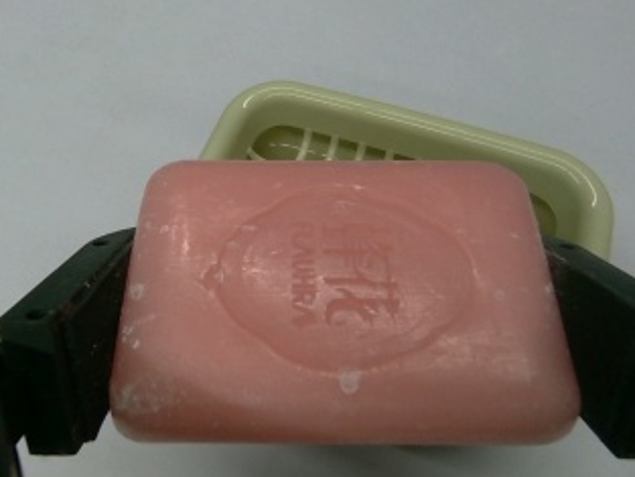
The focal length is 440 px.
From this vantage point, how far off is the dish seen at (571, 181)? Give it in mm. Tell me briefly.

The dish seen at (571, 181) is at a depth of 135 mm.

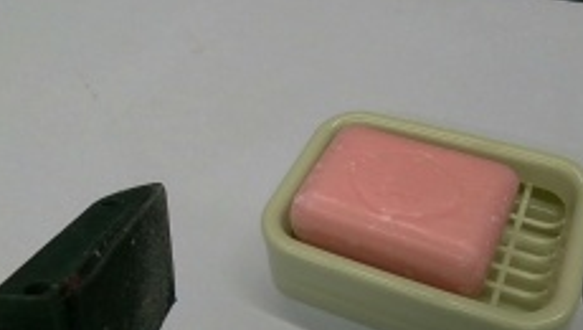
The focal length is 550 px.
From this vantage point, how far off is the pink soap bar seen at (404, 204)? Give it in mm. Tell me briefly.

The pink soap bar seen at (404, 204) is at a depth of 200 mm.

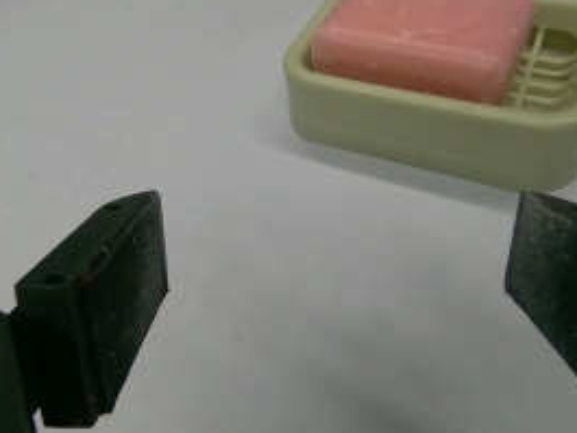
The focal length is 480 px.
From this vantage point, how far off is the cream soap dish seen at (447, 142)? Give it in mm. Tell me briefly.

The cream soap dish seen at (447, 142) is at a depth of 176 mm.

